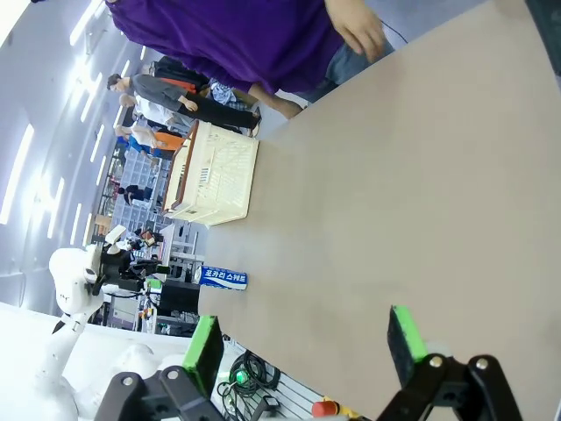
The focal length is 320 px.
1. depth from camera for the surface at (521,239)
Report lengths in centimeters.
26.6
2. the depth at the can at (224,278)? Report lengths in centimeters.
82.1
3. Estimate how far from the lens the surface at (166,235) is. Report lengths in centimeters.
346.8
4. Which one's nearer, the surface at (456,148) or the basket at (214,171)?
surface at (456,148)
